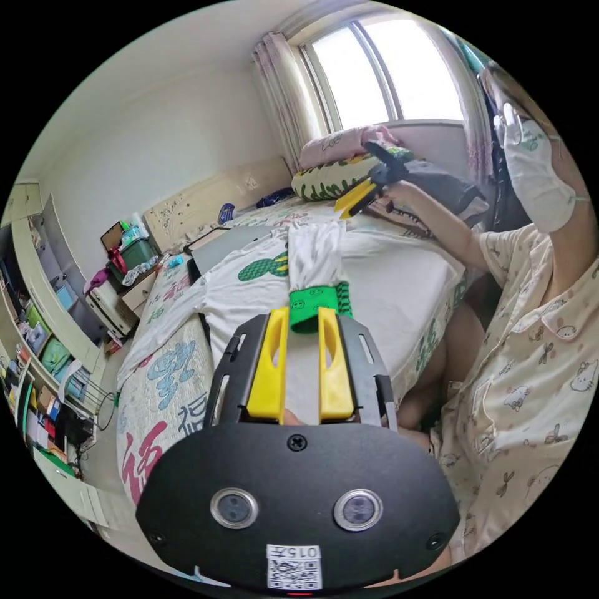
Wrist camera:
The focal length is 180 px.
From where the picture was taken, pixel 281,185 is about 2984 millimetres away.
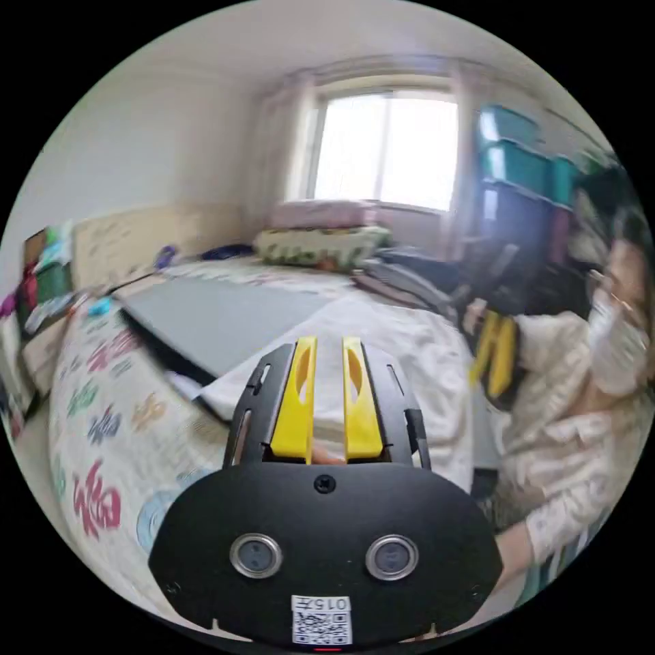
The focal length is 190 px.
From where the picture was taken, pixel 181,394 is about 333 millimetres away.
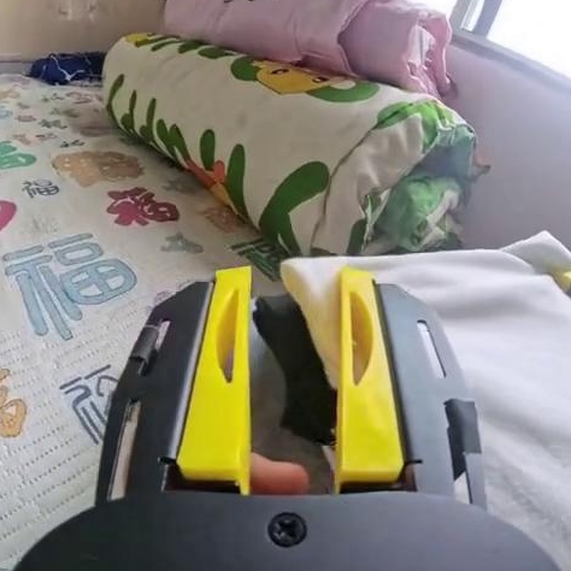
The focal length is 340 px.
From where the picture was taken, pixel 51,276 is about 489 millimetres away.
